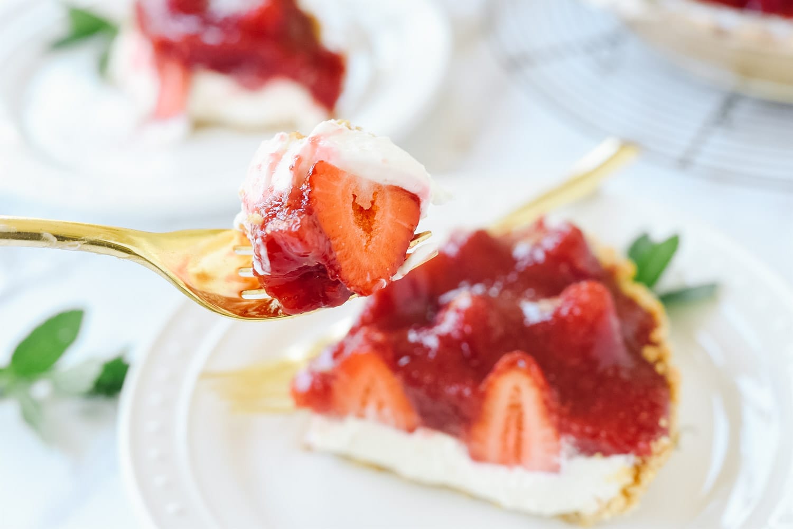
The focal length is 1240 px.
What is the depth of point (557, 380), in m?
0.323
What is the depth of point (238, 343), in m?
0.360
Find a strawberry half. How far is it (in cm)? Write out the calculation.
Position in the image: (362, 226)
Endpoints: (323, 161), (389, 280)
Apparent span = sqrt((389 - 323)^2 + (280 - 161)^2) = 136 px
Real span ≈ 3.1 cm
Distance = focal length * real span / apparent span = 1240 * 3.1 / 136 = 28.3 cm
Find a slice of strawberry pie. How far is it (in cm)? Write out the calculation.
Position in the image: (507, 377)
Endpoints: (298, 374), (675, 380)
Apparent span = sqrt((675 - 298)^2 + (380 - 374)^2) = 377 px
Real span ≈ 10.0 cm
Distance = focal length * real span / apparent span = 1240 * 10.0 / 377 = 32.9 cm
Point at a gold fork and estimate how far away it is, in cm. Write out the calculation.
Position in the image: (282, 370)
Endpoints: (229, 402), (637, 148)
Apparent span = sqrt((637 - 229)^2 + (402 - 148)^2) = 481 px
Real span ≈ 14.1 cm
Distance = focal length * real span / apparent span = 1240 * 14.1 / 481 = 36.3 cm
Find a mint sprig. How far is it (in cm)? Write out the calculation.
Position in the image: (659, 264)
Endpoints: (632, 242), (701, 300)
Apparent span = sqrt((701 - 632)^2 + (300 - 242)^2) = 90 px
Real span ≈ 2.7 cm
Distance = focal length * real span / apparent span = 1240 * 2.7 / 90 = 37.2 cm
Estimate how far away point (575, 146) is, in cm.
47.2
